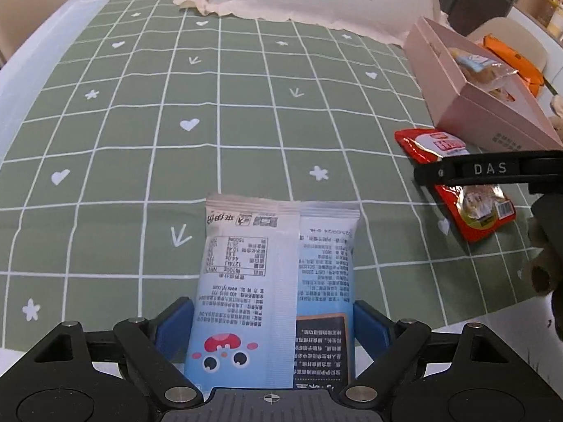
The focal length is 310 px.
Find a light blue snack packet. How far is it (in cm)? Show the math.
Pixel: (273, 322)
Edges: (197, 294), (352, 305)
Span in pixels = √((352 − 197)² + (305 − 294)²) = 155 px
Real span ≈ 7.2 cm
Distance from the camera = focal length × real span / span in pixels = 310 × 7.2 / 155 = 14.4 cm
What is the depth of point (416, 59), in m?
0.33
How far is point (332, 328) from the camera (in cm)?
13.1
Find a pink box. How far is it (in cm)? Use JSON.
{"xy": [464, 111], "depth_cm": 25.4}
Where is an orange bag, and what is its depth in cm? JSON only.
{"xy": [505, 53], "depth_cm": 34.4}
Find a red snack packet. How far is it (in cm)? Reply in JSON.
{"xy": [480, 209], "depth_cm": 21.5}
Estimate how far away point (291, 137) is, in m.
0.23
